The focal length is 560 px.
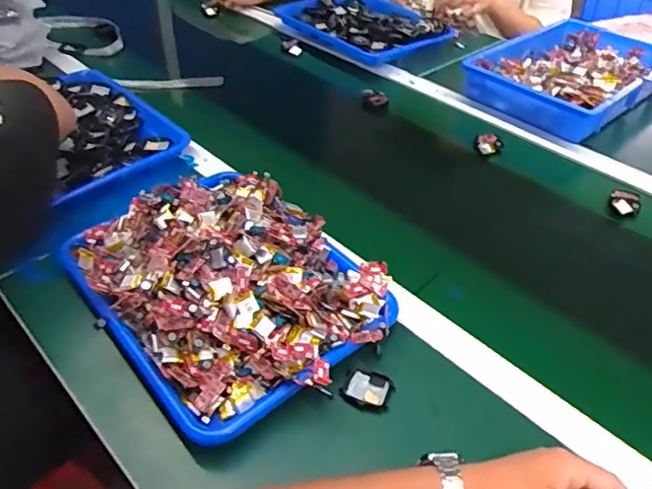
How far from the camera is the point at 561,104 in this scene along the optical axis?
83.4cm

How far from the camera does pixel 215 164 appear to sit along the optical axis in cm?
82.4

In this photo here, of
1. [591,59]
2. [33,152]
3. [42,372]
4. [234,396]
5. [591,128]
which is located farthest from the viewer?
[591,59]

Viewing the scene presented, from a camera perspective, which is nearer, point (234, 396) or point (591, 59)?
point (234, 396)

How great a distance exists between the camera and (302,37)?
1116 mm

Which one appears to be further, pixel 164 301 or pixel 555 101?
pixel 555 101

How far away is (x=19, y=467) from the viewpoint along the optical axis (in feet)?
2.555

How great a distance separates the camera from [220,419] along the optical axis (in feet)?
1.630

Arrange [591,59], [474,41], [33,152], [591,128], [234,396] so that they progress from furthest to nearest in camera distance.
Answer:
[474,41], [591,59], [591,128], [33,152], [234,396]

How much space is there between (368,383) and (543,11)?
0.993m

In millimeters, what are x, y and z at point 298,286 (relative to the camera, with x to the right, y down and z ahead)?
(-27, 41, 548)

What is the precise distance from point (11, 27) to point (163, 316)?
73.4cm

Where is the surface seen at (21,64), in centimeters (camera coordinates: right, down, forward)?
(-53.9, -31.8, 98.4)

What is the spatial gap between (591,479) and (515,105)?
0.640m

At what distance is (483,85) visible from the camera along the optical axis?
36.61 inches

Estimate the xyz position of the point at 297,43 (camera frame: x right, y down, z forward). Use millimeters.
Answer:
(-55, -393, 1090)

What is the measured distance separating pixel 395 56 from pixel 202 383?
0.725 m

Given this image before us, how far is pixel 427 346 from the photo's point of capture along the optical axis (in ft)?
1.840

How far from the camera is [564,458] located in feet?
1.345

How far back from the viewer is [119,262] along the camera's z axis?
59.3 cm

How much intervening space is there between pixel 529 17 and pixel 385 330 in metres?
0.948

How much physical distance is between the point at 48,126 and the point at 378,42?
2.103 feet

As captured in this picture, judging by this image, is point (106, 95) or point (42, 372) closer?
point (42, 372)
